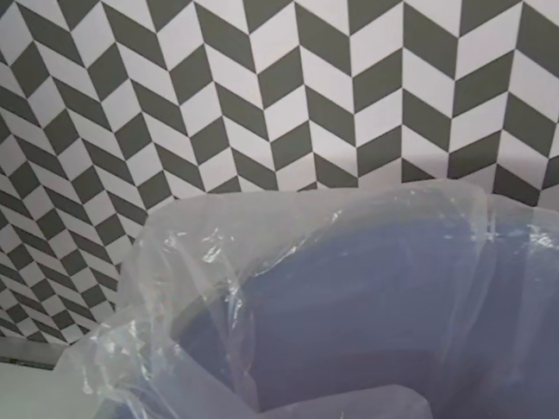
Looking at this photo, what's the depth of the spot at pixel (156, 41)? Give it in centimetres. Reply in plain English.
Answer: From the lens, the spot at pixel (156, 41) is about 31.3 centimeters away.
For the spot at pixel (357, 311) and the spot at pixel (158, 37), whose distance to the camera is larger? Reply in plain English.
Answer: Of the two, the spot at pixel (357, 311) and the spot at pixel (158, 37), the farther is the spot at pixel (158, 37).
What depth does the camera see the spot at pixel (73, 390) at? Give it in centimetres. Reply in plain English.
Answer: The camera is separated from the spot at pixel (73, 390) by 18.6 centimeters.
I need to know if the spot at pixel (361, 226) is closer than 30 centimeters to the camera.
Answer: yes
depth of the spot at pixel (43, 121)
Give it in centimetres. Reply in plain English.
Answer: Seen from the camera, the spot at pixel (43, 121) lies at a depth of 36.8 centimeters.
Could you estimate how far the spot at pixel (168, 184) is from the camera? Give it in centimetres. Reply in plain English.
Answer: From the viewpoint of this photo, the spot at pixel (168, 184) is 38.4 centimeters away.
